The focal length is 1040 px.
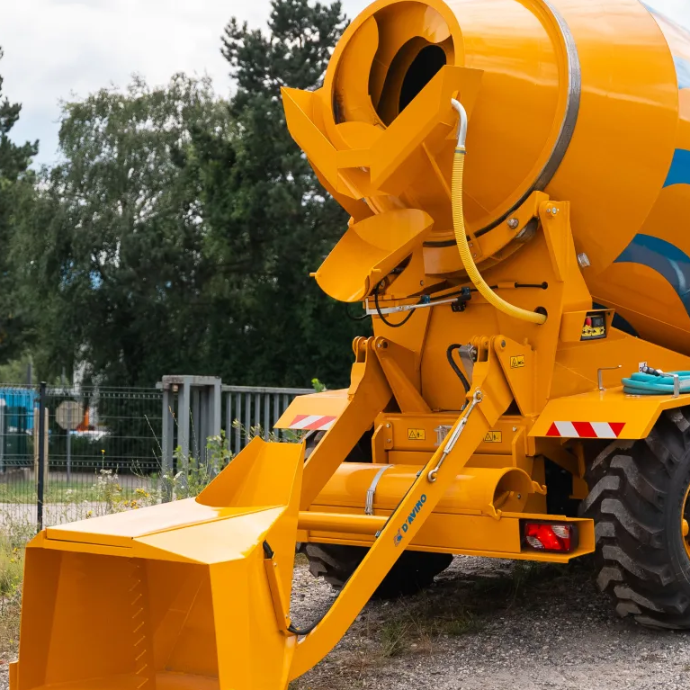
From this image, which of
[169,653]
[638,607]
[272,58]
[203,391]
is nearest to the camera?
[169,653]

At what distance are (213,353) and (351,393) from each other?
26443 mm

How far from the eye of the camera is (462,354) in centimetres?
558

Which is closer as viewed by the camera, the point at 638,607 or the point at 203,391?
the point at 638,607

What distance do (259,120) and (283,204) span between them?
281 centimetres

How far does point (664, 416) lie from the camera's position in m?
5.43

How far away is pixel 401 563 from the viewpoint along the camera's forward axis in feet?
21.8

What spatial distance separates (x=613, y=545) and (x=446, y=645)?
1102mm

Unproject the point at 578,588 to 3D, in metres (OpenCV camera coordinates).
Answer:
(1.45, 1.51, 6.51)

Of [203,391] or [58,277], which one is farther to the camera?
[58,277]

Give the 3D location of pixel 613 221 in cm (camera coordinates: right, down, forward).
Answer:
(146, -67, 571)

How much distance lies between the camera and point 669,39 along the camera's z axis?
19.9ft

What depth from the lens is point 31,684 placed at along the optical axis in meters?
4.28

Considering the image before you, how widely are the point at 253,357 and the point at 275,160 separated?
6.18 meters

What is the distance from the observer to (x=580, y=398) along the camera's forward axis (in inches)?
218

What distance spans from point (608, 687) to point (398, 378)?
2.06 meters

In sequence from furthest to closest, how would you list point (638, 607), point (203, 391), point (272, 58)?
point (272, 58) → point (203, 391) → point (638, 607)

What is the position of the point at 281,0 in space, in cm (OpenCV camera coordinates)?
(-190, -1026, 3088)

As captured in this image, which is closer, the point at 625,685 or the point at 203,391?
the point at 625,685

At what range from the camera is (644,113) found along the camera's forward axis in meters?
5.71

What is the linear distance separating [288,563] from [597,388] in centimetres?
225

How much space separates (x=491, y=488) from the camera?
5189 mm

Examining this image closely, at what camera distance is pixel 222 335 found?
32.3m
